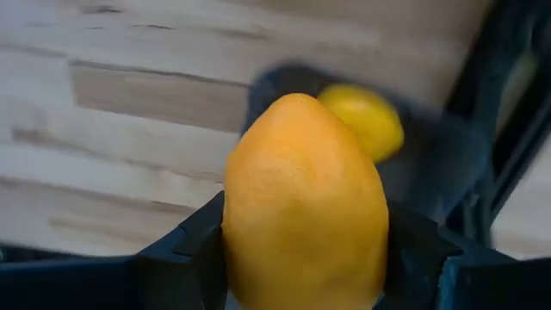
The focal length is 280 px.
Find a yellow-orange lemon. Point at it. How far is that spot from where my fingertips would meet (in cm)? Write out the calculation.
Where the fingertips would meet: pixel (307, 202), depth: about 10.9 cm
Yellow-orange lemon: pixel (300, 194), depth: about 7.2 cm
Forward = object depth - fingertip depth = 7.2 - 10.9 = -3.7 cm
Right of the fingertips: about -0.5 cm
Down from the fingertips: about -0.9 cm
Total distance = sqrt(forward^2 + right^2 + down^2) = sqrt((-3.7)^2 + (-0.5)^2 + (-0.9)^2) = 3.8 cm
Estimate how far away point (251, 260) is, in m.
0.074
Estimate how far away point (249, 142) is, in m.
0.079
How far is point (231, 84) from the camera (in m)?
0.222
